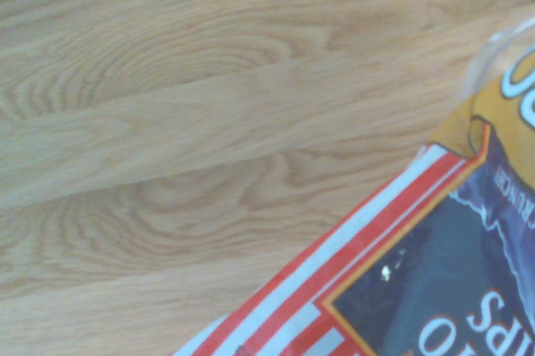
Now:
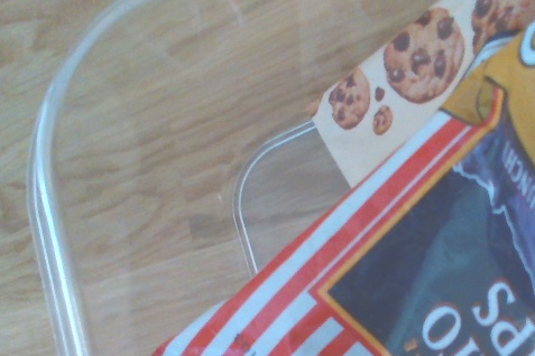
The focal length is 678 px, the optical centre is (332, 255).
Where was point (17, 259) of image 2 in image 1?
[305, 207]
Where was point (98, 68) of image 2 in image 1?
[386, 70]
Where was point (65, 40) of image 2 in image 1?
[357, 45]
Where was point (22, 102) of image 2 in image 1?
[315, 87]
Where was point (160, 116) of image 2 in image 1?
[439, 112]
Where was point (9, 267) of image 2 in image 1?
[297, 213]
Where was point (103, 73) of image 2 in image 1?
[390, 74]
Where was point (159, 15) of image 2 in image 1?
[443, 37]
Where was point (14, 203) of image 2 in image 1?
[303, 164]
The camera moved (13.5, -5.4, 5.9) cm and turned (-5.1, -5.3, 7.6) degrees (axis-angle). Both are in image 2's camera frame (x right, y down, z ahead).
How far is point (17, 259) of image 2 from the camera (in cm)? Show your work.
Match in image 1: (305, 207)
Lens distortion: small
With the camera's turn undone = (305, 207) rotated by (5.1, 5.3, -7.6) degrees = (357, 146)
Parallax in x = 357 - 17 = 340 px
Pixels from centre = 357 - 332 = 25 px
Depth = (focal length · move right - pixels from centre · move ahead) / parallax = (678 · 13.5 - 25 · 5.9) / 340 = (9153 - 147.5) / 340 = 9005.5 / 340 = 26.5 cm
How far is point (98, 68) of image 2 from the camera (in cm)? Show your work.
Match in image 1: (386, 70)
Lens distortion: small
With the camera's turn undone = (386, 70) rotated by (5.1, 5.3, -7.6) degrees = (422, -9)
Parallax in x = 422 - 98 = 324 px
Pixels from centre = 422 - 332 = 90 px
Depth = (focal length · move right - pixels from centre · move ahead) / parallax = (678 · 13.5 - 90 · 5.9) / 324 = (9153 - 531) / 324 = 8622 / 324 = 26.6 cm
